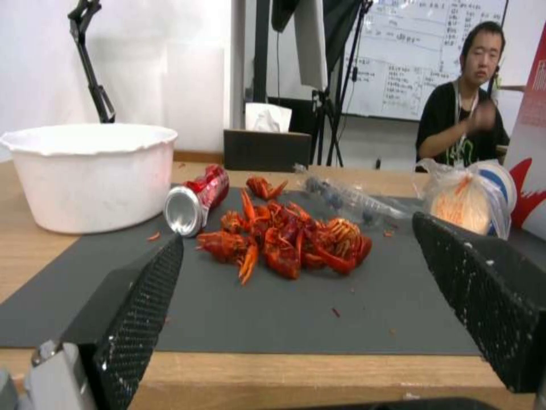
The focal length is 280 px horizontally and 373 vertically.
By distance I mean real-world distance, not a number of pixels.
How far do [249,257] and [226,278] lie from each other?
3.2 cm

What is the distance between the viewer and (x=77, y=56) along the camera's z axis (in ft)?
2.410

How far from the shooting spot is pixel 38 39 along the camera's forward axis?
2.348 ft

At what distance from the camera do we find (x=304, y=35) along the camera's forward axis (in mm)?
1392

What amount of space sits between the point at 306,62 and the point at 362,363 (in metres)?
1.392

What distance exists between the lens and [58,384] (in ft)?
0.202

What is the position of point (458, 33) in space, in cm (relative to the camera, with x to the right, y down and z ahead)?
(163.4, -115.2, 242.7)

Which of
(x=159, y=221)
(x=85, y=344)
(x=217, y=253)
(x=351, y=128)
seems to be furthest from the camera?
(x=351, y=128)

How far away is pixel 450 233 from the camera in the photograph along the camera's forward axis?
96 mm

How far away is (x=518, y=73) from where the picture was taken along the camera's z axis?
8.462 feet

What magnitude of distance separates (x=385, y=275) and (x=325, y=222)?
129 mm

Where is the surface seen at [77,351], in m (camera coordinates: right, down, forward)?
(-0.047, 0.026, 0.066)

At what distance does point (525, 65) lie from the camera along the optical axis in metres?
2.564

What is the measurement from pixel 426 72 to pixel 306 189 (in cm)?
249.9

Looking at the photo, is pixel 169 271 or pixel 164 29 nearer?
pixel 169 271

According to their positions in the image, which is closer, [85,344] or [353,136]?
[85,344]

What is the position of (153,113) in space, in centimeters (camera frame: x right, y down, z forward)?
(-34.0, -20.2, 78.5)

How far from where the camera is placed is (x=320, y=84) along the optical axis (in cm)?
128.5

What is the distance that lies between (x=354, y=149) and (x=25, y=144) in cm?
273.4

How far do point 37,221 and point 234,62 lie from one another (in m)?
0.586

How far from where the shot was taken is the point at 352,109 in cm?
252.7

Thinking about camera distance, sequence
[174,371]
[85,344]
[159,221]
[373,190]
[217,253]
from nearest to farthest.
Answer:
[85,344] → [174,371] → [217,253] → [159,221] → [373,190]
